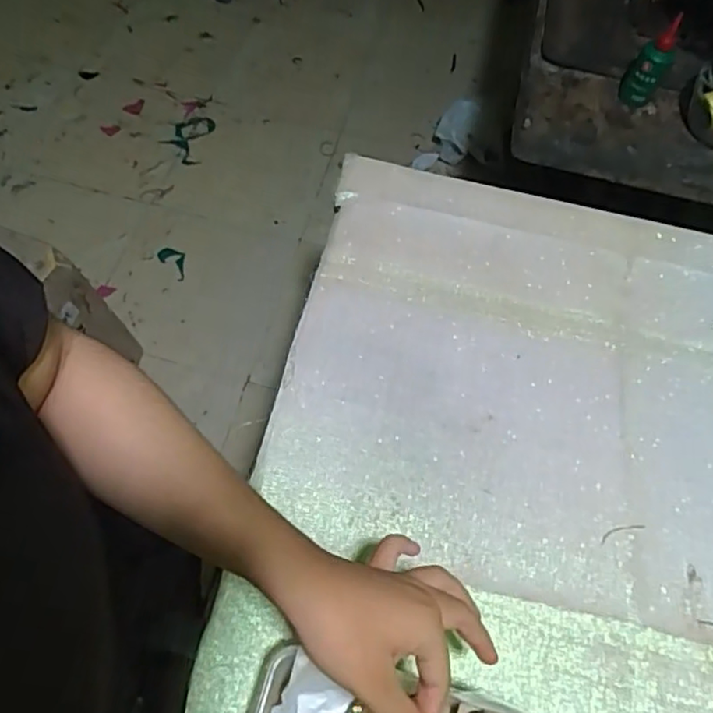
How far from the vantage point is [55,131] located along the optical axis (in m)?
1.590

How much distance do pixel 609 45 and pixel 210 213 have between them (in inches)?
41.00

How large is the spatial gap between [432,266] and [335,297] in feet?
0.358

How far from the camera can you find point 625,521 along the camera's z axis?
1.791ft

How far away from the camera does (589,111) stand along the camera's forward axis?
29.78 inches

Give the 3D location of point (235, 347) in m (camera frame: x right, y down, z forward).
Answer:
(-0.275, -0.026, 1.408)

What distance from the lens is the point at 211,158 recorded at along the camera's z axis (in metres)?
1.615

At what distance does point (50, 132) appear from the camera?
1.595m

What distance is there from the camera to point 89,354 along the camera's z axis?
1.187ft

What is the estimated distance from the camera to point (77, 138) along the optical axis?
61.90 inches

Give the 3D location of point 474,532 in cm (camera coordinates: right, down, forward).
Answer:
(9.9, 14.5, 53.9)

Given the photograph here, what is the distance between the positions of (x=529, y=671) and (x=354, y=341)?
1.008 feet

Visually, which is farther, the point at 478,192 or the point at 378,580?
the point at 478,192

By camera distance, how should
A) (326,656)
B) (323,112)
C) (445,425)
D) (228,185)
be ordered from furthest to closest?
(323,112), (228,185), (445,425), (326,656)

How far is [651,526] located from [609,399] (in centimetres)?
11.5

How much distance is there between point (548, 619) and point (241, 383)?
962 mm

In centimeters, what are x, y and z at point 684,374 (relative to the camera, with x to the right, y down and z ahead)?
(32.1, 1.5, 61.4)

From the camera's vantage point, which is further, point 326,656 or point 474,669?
point 474,669

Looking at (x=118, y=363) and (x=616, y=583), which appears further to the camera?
(x=616, y=583)

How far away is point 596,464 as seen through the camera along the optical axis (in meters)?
0.567

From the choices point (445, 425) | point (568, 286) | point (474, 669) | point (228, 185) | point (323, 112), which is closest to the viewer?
point (474, 669)

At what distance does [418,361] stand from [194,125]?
1.321 meters

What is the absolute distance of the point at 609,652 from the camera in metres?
0.502
